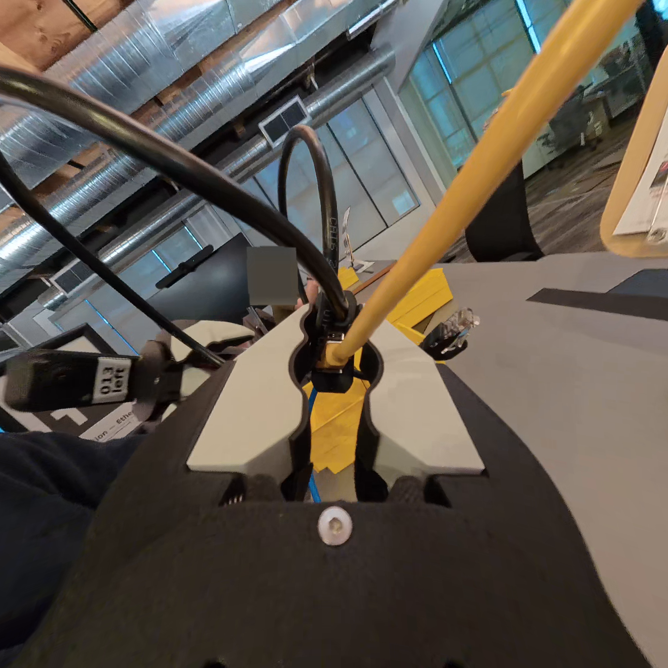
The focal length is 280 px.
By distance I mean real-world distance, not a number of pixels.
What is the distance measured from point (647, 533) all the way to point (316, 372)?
0.312 meters

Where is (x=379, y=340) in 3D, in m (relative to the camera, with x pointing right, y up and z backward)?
(0.017, -0.003, -0.105)

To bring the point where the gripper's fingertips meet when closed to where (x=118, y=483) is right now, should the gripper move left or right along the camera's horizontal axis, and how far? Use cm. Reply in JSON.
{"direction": "left", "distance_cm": 4.6}

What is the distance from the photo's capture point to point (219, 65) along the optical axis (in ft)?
8.467

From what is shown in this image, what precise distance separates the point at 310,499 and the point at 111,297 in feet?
19.920

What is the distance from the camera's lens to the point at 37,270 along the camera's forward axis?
4.026 meters

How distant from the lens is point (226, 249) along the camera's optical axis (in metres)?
3.641

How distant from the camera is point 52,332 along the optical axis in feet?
15.353

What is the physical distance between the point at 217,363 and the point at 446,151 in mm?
5667

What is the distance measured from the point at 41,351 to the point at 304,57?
3.909m

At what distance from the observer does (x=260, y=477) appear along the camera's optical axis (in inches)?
2.39

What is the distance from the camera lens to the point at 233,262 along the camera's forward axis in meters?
3.685

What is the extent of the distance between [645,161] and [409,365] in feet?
1.224

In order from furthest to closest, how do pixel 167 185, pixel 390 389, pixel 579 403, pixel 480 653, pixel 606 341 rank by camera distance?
pixel 167 185 > pixel 606 341 > pixel 579 403 > pixel 390 389 > pixel 480 653

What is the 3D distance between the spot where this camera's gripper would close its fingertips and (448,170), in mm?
5608

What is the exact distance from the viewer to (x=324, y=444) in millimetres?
465

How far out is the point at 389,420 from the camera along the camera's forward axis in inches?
2.91

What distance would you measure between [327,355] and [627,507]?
0.321 metres

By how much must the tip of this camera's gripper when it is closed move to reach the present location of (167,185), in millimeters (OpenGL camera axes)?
(-2543, 2252, -4119)

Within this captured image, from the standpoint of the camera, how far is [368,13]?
9.759ft

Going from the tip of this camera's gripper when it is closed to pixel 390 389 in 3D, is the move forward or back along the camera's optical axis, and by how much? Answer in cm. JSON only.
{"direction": "back", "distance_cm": 6.9}

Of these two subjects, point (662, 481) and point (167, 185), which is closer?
point (662, 481)

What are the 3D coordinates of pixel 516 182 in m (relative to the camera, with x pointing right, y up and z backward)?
(0.691, 0.575, -1.063)

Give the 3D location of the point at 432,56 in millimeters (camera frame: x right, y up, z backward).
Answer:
(1561, 4371, -4421)

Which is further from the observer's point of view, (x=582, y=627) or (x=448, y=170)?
(x=448, y=170)

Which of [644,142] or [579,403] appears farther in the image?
[579,403]

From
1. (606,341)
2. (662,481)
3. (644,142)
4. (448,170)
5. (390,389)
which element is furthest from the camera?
(448,170)
